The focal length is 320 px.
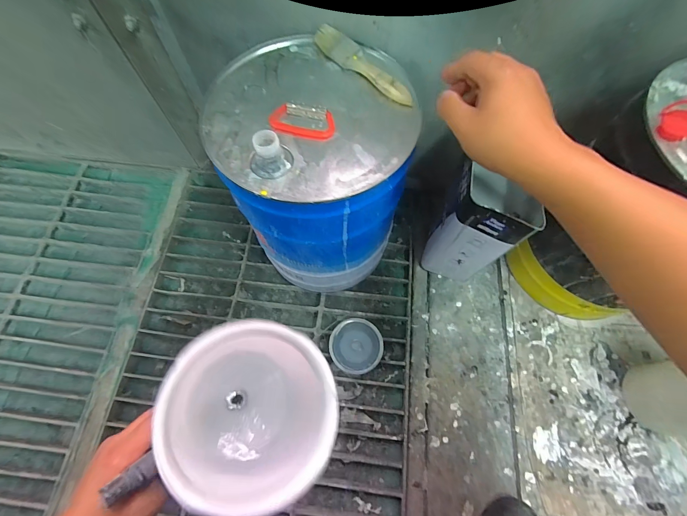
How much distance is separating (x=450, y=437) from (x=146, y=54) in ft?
2.638

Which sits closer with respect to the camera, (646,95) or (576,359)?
(646,95)

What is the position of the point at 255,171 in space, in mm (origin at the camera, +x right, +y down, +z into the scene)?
(-99, -98, 361)

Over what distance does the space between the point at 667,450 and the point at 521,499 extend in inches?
11.48

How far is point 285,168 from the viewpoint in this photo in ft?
1.187

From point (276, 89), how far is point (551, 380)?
2.242 ft

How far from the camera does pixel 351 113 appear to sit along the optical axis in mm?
390

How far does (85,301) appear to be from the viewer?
0.689 meters

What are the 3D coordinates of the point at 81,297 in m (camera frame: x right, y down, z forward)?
(-0.567, 0.086, 0.690)

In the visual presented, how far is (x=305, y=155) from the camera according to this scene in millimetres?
368

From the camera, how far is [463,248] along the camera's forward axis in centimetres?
54.1

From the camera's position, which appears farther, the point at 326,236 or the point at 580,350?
the point at 580,350

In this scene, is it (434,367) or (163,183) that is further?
(163,183)

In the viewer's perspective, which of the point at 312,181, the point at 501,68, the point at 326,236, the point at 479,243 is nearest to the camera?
the point at 501,68

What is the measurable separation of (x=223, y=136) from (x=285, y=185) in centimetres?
10.2

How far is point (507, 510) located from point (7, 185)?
122.3cm

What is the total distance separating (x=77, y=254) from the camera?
718 millimetres

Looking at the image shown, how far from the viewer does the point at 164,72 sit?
51.3cm

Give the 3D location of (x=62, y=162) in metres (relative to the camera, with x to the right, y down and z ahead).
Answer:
(-0.663, -0.226, 0.753)

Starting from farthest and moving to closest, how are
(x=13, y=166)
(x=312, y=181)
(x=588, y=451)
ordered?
(x=13, y=166), (x=588, y=451), (x=312, y=181)

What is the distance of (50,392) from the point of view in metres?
0.620

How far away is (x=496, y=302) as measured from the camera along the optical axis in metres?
0.669

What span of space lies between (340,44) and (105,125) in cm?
55.9
